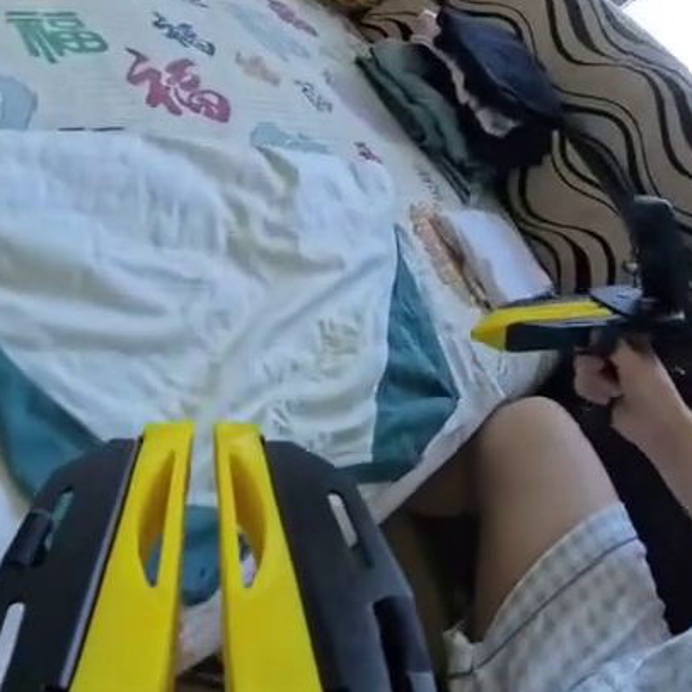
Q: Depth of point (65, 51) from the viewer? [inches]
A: 18.2 in
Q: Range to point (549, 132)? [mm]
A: 1225 mm
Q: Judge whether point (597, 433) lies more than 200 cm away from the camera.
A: No
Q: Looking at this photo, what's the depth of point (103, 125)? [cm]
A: 44.1 cm
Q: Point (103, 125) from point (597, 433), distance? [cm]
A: 109.6 cm
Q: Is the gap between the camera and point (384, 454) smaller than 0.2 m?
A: No
